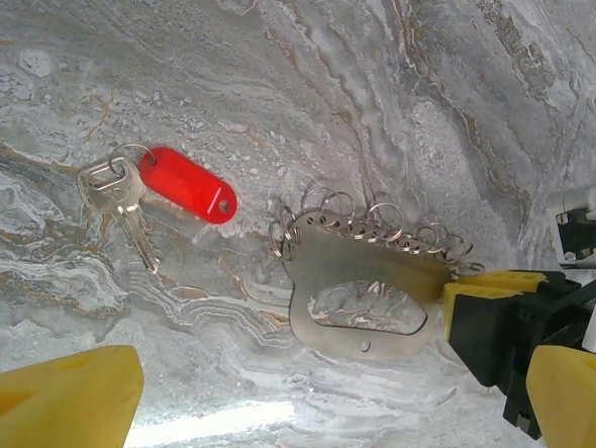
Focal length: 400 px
**Question:** If the camera panned right, would the key at x=108, y=193's distance from the centre of the view grow?
**Answer:** yes

**Question:** If you stood in front of the camera looking at it, would the key at x=108, y=193 be on your left?
**Answer:** no

